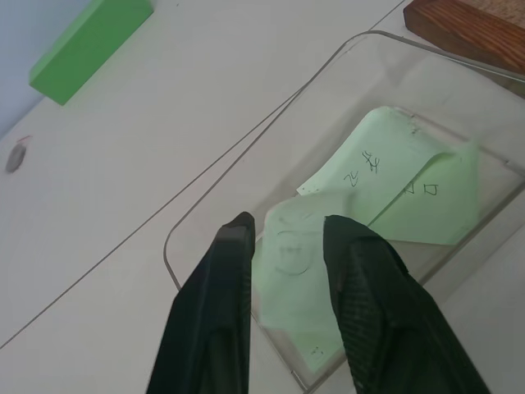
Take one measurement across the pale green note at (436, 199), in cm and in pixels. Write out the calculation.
Physical size ≈ 3.5 cm
Opposite edges: (415, 178), (468, 231)
Apparent size = √((468 − 415)² + (231 − 178)²) = 75 px
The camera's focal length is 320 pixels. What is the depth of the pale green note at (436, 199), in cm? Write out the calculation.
Distance from the camera = focal length × physical size ÷ apparent size = 320 × 3.5 ÷ 75 = 14.9 cm
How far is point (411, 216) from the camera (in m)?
0.157
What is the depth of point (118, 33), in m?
0.445
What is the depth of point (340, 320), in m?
0.083
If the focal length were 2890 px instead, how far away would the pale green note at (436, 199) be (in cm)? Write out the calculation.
Distance from the camera = focal length × physical size ÷ apparent size = 2890 × 3.5 ÷ 75 = 134.9 cm
